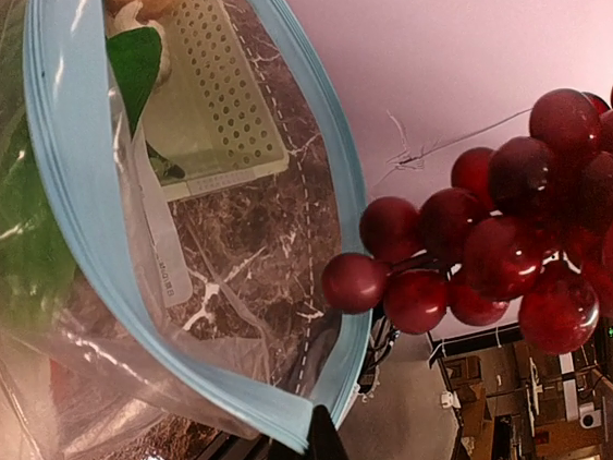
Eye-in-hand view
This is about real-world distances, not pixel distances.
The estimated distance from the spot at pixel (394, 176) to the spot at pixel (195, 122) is 452 mm.
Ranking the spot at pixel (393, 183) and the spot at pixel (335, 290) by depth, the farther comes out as the spot at pixel (393, 183).
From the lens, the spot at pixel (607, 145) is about 84 mm away.
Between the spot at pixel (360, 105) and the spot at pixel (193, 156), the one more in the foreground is the spot at pixel (193, 156).
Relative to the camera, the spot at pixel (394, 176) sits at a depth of 725 mm.
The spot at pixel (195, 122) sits 384 mm from the camera.
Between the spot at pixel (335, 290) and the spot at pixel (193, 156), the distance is 301 mm.
